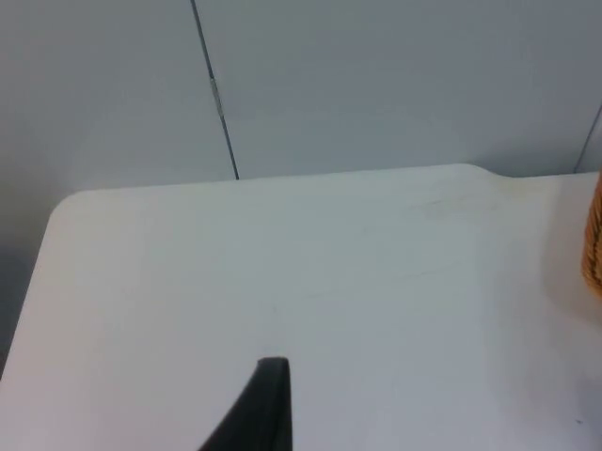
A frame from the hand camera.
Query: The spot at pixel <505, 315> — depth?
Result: 55.4cm
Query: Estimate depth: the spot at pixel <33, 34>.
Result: 50.6cm
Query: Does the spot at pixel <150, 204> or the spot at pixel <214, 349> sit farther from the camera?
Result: the spot at pixel <150, 204>
